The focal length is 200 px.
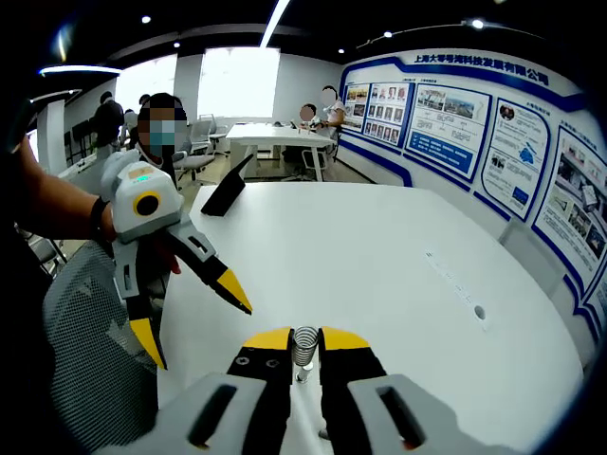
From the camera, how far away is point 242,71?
297.6cm

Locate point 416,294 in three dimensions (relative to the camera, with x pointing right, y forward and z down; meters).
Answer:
(0.216, 0.339, 0.119)

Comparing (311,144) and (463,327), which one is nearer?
(463,327)

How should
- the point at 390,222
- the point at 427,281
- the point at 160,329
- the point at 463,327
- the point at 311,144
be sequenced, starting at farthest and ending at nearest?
the point at 311,144, the point at 390,222, the point at 427,281, the point at 463,327, the point at 160,329

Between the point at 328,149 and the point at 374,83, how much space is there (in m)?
1.89

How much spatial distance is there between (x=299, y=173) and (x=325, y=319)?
2.57 metres

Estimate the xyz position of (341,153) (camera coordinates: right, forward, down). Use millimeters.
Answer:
(782, 4207, -1826)

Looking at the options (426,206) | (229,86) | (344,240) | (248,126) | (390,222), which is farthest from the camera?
(229,86)

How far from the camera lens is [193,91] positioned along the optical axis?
2882 millimetres

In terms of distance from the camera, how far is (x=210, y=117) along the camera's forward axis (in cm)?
334.0

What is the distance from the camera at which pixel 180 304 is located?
25.8cm

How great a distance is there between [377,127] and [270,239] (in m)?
3.33

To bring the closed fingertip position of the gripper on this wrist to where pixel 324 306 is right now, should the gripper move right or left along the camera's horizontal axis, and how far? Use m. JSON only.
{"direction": "right", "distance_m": 0.024}

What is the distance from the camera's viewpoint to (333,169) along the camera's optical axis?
3.81 m

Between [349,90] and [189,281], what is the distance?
15.085 ft

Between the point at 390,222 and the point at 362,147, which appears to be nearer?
the point at 390,222

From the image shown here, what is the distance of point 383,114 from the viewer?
106.30 inches

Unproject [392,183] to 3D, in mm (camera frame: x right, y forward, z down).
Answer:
(1321, 2848, -788)

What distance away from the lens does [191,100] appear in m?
2.99

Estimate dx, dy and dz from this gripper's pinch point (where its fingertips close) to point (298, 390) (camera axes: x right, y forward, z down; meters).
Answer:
(-0.015, 0.062, 0.126)

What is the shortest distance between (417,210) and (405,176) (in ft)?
7.28

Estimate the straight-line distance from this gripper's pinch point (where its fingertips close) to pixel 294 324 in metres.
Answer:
0.16

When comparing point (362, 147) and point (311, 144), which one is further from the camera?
point (362, 147)

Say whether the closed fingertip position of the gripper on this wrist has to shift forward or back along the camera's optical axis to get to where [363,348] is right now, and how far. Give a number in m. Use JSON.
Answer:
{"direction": "back", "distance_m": 0.049}

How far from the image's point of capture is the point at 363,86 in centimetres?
299.0

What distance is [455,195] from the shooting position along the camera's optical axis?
5.885ft

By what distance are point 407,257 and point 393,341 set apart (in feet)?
0.78
